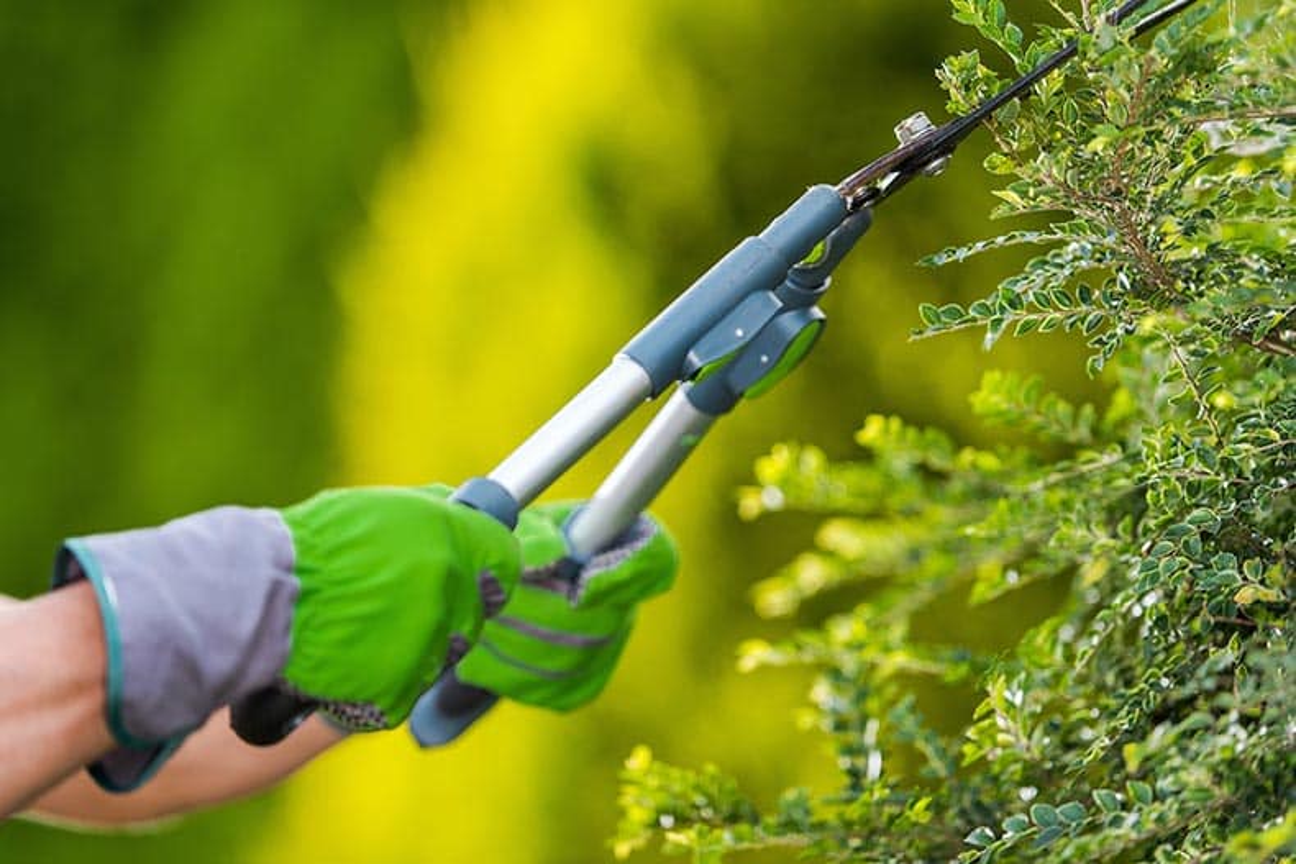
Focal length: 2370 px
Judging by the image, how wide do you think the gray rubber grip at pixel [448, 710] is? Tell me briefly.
2.8 cm wide.

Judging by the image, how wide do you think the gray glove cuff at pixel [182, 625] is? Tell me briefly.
12.8 cm wide.

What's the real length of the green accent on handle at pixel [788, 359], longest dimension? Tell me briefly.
It's about 4.7 cm long.

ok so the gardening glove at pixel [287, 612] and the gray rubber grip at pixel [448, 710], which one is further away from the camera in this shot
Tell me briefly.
The gray rubber grip is deeper.

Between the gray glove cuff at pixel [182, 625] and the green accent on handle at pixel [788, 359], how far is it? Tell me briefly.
About 29.9 cm, straight-line.

